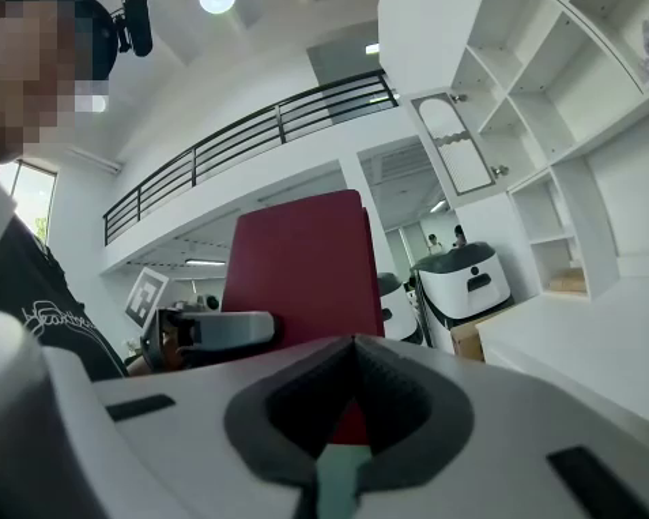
Please give distance of point (335, 75) from the book at (301, 266).
Answer:
Around 386.6 centimetres, point to point.
whats closer to the camera point (399, 256) or point (460, 269)
Answer:
I'd say point (460, 269).
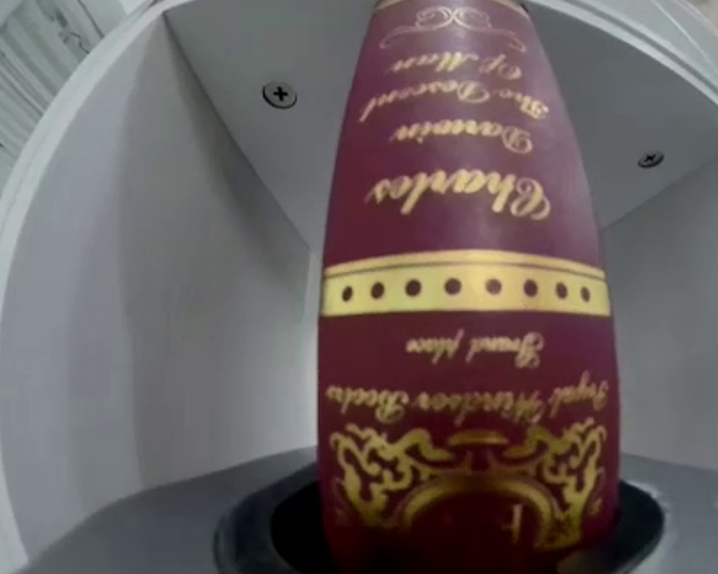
Please give distance of the book at (464, 304) from point (663, 279).
Answer:
Around 16.8 centimetres, point to point.
whats closer to the camera point (633, 278) or the book at (464, 304)
Answer:
I'd say the book at (464, 304).
